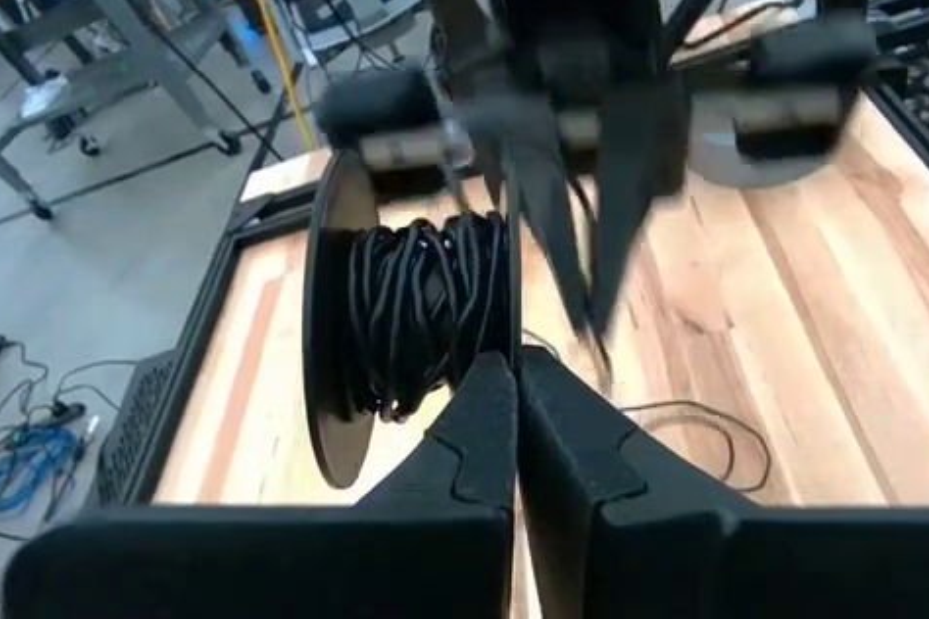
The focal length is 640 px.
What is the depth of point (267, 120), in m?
2.976
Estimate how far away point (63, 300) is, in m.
2.553
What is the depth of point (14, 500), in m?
1.840
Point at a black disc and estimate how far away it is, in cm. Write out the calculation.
Pixel: (345, 208)
Edge pixels: (336, 486), (343, 153)
Apparent size = sqrt((343 - 336)**2 + (486 - 153)**2) = 333 px
True size ~ 7.1 cm
Depth = focal length * true size / apparent size = 640 * 7.1 / 333 = 13.6 cm
